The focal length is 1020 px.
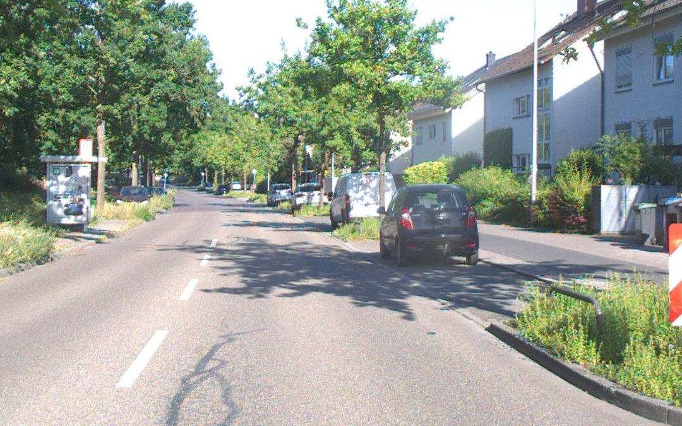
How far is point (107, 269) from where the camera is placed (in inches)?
743

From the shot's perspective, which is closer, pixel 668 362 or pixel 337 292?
pixel 668 362

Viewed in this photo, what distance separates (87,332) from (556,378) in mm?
4902

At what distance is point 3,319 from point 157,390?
504 cm

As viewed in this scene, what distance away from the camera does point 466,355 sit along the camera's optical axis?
30.9 ft

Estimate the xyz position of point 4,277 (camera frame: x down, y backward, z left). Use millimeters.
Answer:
(1081, -17792, 5916)

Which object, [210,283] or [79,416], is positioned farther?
[210,283]

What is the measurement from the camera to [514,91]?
2131 inches

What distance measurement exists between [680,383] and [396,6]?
22720 mm

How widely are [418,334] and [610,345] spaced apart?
229 centimetres

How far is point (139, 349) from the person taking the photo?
9.48 m

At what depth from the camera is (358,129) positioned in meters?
52.5

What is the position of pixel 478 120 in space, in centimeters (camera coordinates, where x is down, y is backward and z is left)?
(-595, -6848, -917)

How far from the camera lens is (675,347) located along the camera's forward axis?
26.9ft

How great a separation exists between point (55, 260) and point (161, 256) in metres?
2.24

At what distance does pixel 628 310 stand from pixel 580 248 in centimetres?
1396

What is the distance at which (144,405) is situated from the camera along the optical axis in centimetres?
713

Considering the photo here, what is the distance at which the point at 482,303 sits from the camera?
44.4 feet

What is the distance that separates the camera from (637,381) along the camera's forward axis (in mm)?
7681

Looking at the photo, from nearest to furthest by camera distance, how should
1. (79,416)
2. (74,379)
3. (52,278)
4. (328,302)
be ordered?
1. (79,416)
2. (74,379)
3. (328,302)
4. (52,278)

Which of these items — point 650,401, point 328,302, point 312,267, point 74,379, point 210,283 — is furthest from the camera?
point 312,267

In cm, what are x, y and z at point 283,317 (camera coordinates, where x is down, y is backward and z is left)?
(116, -1195, 67)

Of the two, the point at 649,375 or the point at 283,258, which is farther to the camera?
the point at 283,258
